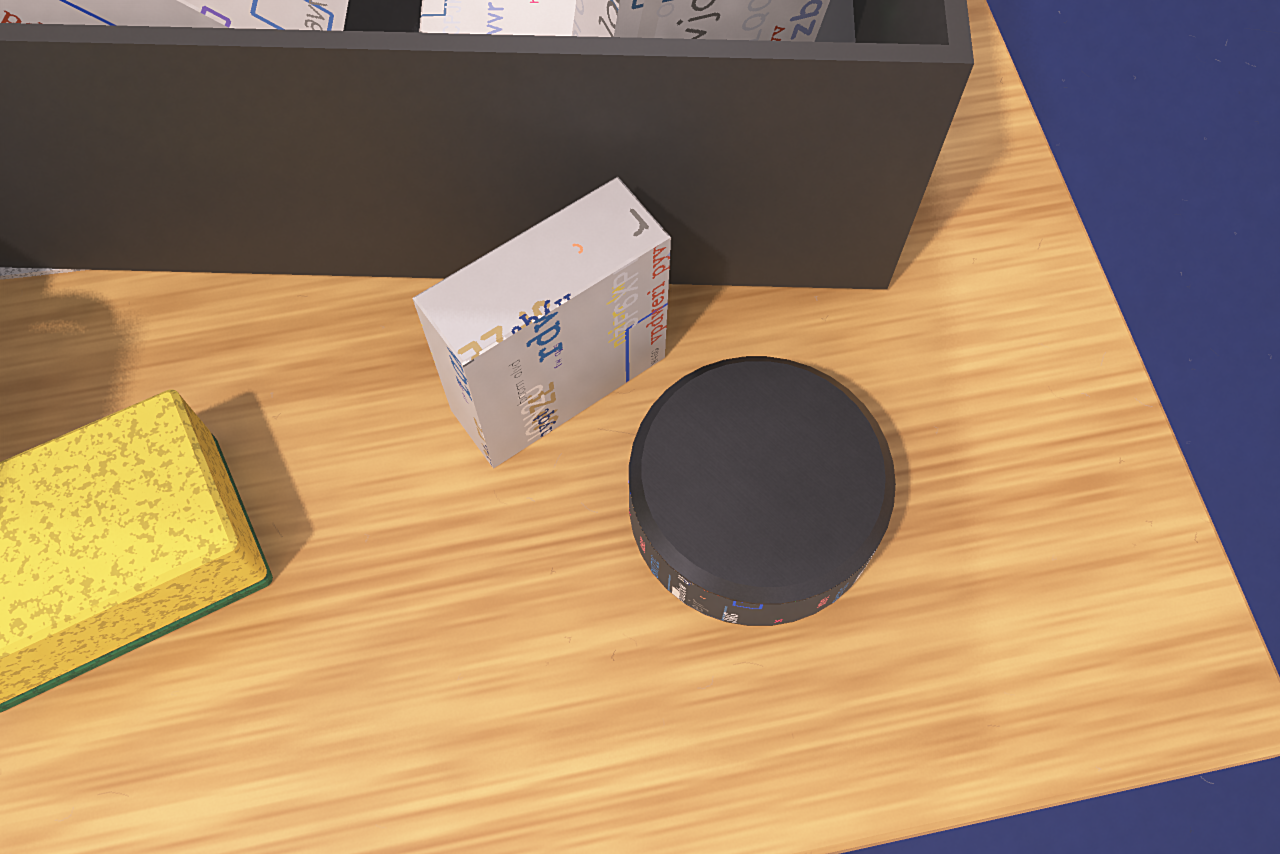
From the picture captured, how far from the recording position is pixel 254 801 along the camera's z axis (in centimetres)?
35.3

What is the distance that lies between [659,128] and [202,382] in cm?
19.1

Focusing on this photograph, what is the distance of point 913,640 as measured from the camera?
374 mm

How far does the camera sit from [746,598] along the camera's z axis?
34.7 cm

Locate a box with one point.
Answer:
(550,320)

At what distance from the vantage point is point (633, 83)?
328mm

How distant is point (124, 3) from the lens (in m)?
0.37

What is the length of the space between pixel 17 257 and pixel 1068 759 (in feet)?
1.33

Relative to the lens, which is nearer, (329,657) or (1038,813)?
(329,657)

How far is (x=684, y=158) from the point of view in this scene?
1.176ft

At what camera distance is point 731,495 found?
357 millimetres

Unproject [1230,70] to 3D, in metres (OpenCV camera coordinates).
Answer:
(0.727, -0.439, 1.409)

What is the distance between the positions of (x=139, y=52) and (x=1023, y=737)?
33.4 cm

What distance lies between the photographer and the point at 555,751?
0.36 metres

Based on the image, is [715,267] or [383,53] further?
[715,267]

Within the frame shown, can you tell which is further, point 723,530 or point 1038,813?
point 1038,813

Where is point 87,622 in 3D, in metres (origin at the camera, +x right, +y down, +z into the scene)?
(-0.164, 0.058, 0.340)

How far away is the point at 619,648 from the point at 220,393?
17.1 centimetres
